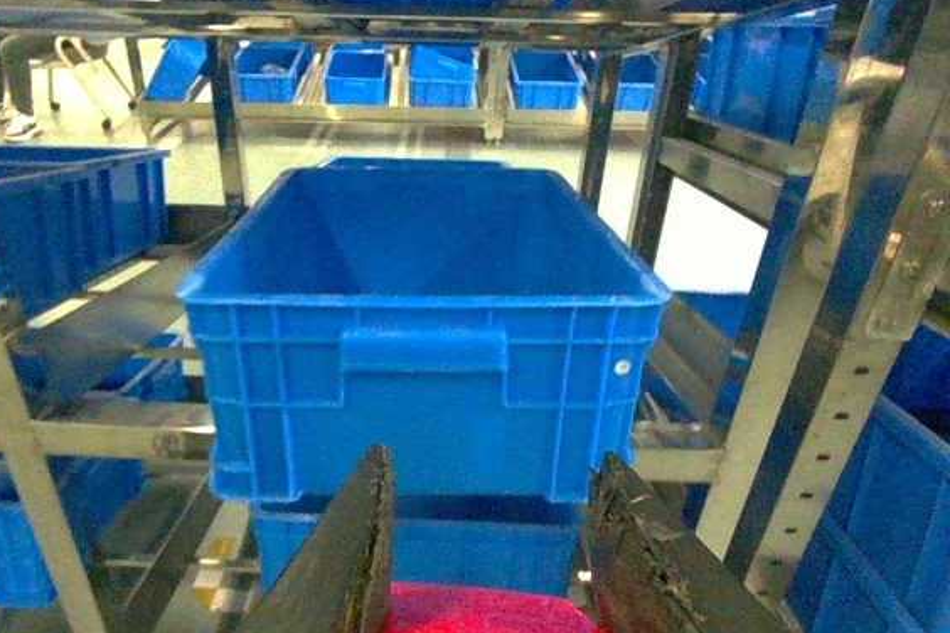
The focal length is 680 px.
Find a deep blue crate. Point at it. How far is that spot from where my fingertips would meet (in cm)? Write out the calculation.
Where the fingertips would meet: pixel (480, 480), depth: about 10.1 cm
Deep blue crate: pixel (457, 319), depth: about 42.7 cm
Ahead = object depth - fingertip depth = 42.7 - 10.1 = 32.6 cm
Right of the fingertips: about 1.4 cm
Down from the fingertips: about -2.8 cm
Distance = sqrt(ahead^2 + right^2 + down^2) = sqrt(32.6^2 + 1.4^2 + (-2.8)^2) = 32.7 cm
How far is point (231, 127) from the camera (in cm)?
118.4
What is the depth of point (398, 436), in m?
0.460
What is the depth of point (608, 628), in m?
0.081
